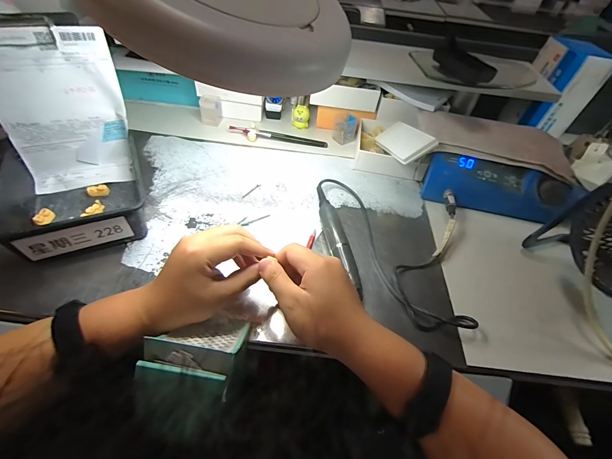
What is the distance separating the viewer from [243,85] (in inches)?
9.39

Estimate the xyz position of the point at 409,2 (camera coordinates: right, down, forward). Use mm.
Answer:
(544, -1196, 1616)

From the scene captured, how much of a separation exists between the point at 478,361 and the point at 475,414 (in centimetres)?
7.4

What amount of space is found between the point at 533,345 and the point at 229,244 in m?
0.369

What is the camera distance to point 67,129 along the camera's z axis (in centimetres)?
42.9

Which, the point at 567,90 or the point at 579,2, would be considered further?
the point at 579,2

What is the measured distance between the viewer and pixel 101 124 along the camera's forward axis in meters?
0.445

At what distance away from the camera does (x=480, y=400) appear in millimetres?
291

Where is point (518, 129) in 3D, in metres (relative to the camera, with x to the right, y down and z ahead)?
(0.386, -0.181, 0.558)

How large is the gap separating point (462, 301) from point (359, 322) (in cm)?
19.7

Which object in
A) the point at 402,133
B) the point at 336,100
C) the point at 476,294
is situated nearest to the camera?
the point at 476,294

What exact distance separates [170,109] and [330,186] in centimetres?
42.6

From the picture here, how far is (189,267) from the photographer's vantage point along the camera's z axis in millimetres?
282

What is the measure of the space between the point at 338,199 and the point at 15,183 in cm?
44.5

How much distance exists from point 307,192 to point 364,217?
10.3 centimetres

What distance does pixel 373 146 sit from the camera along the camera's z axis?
0.605 meters

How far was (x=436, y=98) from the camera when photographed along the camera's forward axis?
576mm

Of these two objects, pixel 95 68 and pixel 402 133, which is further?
pixel 402 133

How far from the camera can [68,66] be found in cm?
39.9

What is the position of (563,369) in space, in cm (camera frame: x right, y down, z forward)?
(29.5, 16.0, 35.2)

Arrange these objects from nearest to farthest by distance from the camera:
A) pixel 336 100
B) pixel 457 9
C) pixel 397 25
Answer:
1. pixel 336 100
2. pixel 397 25
3. pixel 457 9

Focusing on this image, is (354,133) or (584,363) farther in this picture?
(354,133)

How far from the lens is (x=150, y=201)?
460 mm
